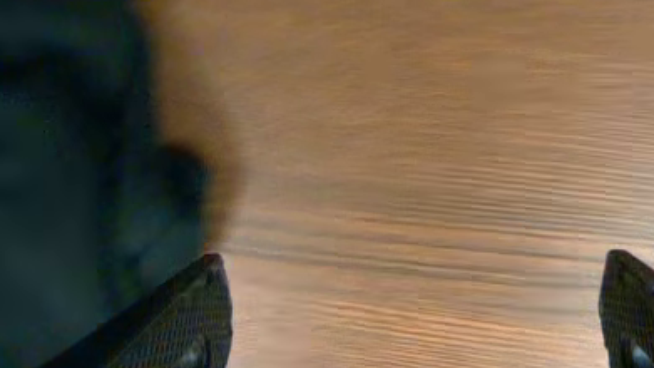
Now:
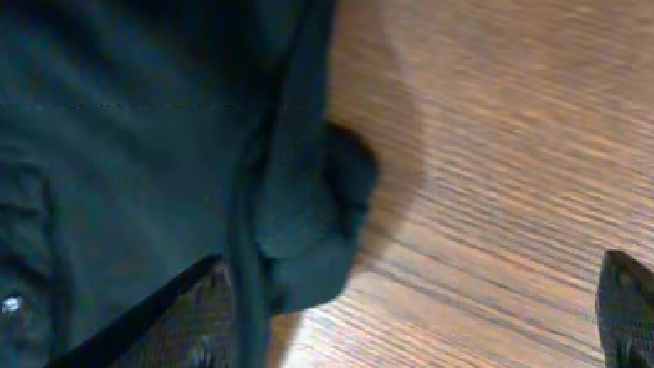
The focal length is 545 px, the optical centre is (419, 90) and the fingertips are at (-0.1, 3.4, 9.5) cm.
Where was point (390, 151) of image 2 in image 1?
[216, 155]
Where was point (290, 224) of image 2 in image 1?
[144, 222]
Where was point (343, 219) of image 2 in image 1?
[188, 212]
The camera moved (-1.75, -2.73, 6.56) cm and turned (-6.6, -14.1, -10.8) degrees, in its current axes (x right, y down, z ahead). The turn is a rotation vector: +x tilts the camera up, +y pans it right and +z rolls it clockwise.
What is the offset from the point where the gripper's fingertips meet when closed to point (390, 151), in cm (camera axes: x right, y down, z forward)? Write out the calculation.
In image 1: (216, 155)
Lens distortion: small
Corrected for the turn = (216, 155) rotated by (6.6, 14.1, 10.8) degrees = (356, 65)
Shift in y = 65 - 151 = -86 px
Pixels from centre = 65 - 90 = -25 px
Depth = (focal length * move down - pixels from centre * move ahead) / shift = (545 * (-2.73) - (-25) * 6.56) / (-86) = (-1487.85 - (-164)) / (-86) = -1323.85 / (-86) = 15.4 cm
Right of the camera = (x - centre x) * depth / focal length = (390 - 419) * 15.4 / 545 = -0.8 cm
Down from the camera = (y - centre y) * depth / focal length = (151 - 90) * 15.4 / 545 = 1.7 cm
Offset = (right, down, depth) - fingertips = (-0.8, 1.7, 15.4) - (-0.1, 3.4, 9.5) = (-0.7, -1.7, 5.9) cm
Between the fingers? no
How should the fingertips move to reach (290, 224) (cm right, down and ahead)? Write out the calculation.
In image 1: (144, 222)
Lens distortion: small
Corrected for the turn = (144, 222) rotated by (6.6, 14.1, 10.8) degrees = (287, 112)
Shift in y = 112 - 224 = -112 px
Pixels from centre = 112 - 90 = 22 px
Depth = (focal length * move down - pixels from centre * move ahead) / shift = (545 * (-2.73) - 22 * 6.56) / (-112) = (-1487.85 - 144.32) / (-112) = -1632.17 / (-112) = 14.6 cm
Right of the camera = (x - centre x) * depth / focal length = (290 - 419) * 14.6 / 545 = -3.5 cm
Down from the camera = (y - centre y) * depth / focal length = (224 - 90) * 14.6 / 545 = 3.6 cm
Offset = (right, down, depth) - fingertips = (-3.5, 3.6, 14.6) - (-0.1, 3.4, 9.5) = (-3.4, 0.2, 5.1) cm
Between the fingers? no
